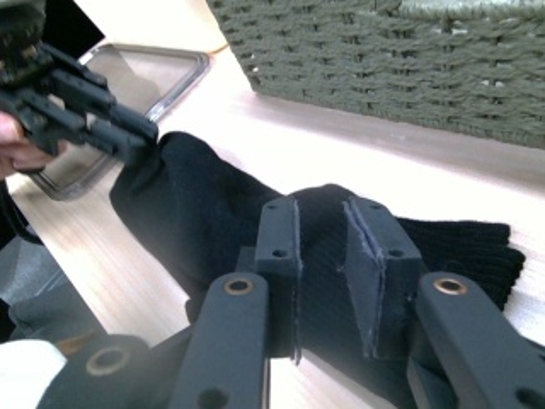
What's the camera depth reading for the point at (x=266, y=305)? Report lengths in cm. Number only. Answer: 6.3
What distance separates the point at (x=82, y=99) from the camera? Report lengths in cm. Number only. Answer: 28.2
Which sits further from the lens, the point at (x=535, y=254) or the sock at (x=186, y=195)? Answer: sock at (x=186, y=195)
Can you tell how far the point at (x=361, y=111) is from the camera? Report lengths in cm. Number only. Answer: 23.8
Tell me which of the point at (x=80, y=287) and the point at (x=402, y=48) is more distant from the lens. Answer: point at (x=80, y=287)
